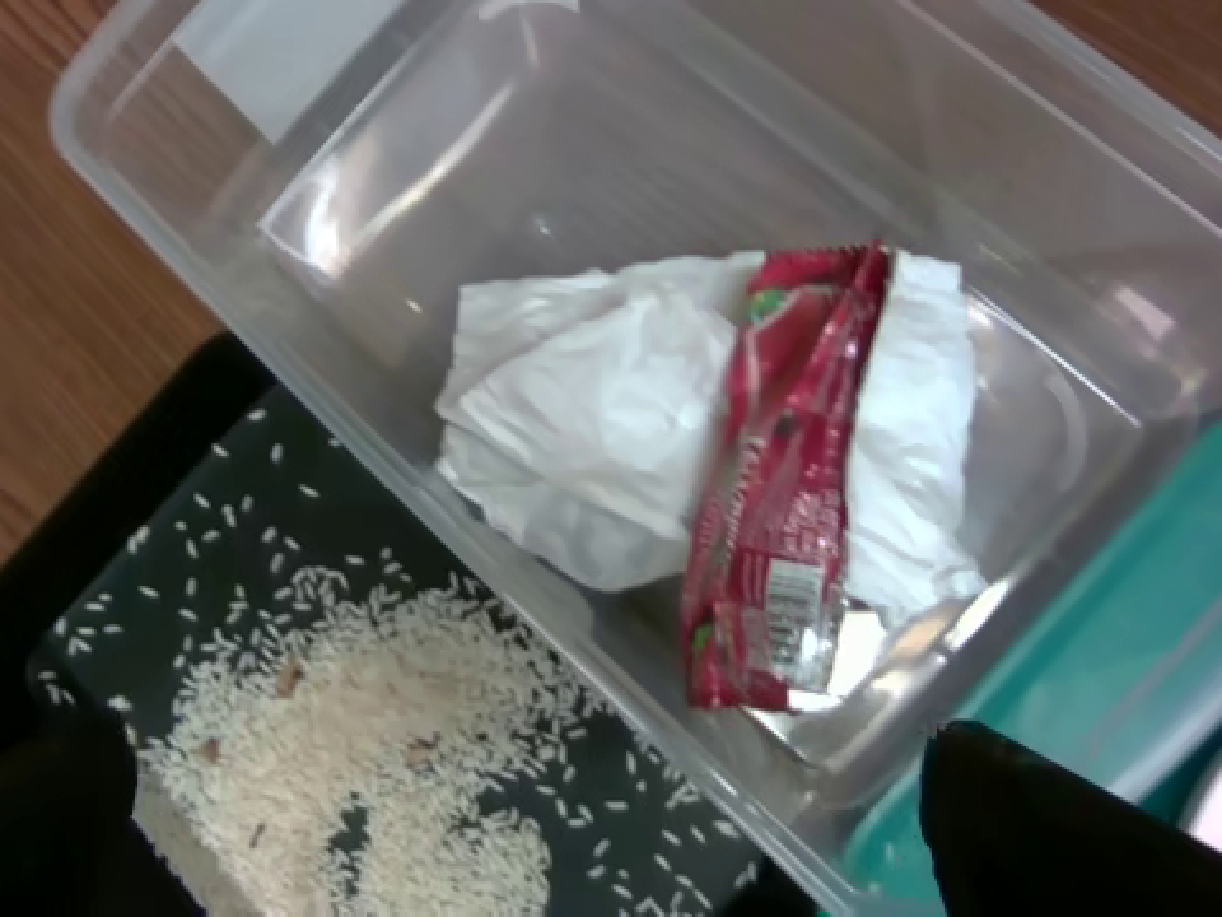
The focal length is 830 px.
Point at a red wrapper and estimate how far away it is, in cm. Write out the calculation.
Pixel: (765, 607)
Edges: (750, 705), (809, 253)
Span in the image = √((809 - 750)² + (705 - 253)²) = 456 px
Physical span ≈ 12.6 cm
Distance from the camera = focal length · physical span / span in the image = 830 · 12.6 / 456 = 22.9 cm
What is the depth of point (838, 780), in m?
0.270
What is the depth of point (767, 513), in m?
0.236
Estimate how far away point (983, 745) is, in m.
0.085
